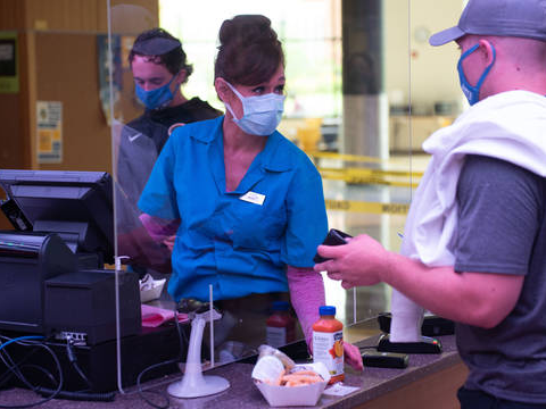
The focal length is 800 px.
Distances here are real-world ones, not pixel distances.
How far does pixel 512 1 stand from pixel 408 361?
116cm

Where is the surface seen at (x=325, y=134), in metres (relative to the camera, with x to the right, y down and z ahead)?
(0.37, -0.49, 5.61)

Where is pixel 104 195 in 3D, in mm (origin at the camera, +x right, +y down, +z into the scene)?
(-449, -23, 2116)

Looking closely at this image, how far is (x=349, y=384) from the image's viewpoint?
6.89 ft

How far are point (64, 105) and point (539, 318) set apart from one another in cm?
390

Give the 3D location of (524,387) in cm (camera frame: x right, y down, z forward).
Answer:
(48, 35, 153)

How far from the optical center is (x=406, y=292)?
1547 mm

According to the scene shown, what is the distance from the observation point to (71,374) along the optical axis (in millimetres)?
1961

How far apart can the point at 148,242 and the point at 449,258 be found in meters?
0.91

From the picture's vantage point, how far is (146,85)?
211 cm

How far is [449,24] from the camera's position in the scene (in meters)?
4.04

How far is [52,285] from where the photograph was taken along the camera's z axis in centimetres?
199

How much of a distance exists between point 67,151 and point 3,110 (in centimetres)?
49

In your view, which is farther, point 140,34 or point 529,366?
point 140,34

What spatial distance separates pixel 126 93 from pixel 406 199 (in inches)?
194

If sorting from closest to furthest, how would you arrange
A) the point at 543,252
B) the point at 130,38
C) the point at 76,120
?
the point at 543,252, the point at 130,38, the point at 76,120

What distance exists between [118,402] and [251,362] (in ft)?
1.54

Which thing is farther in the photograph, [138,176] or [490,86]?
[138,176]

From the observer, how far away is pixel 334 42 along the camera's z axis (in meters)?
4.19

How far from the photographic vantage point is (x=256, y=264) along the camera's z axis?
219cm

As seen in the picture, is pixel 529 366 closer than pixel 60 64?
Yes

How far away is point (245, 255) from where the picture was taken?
216 centimetres

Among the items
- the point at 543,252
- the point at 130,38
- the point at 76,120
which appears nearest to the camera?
the point at 543,252
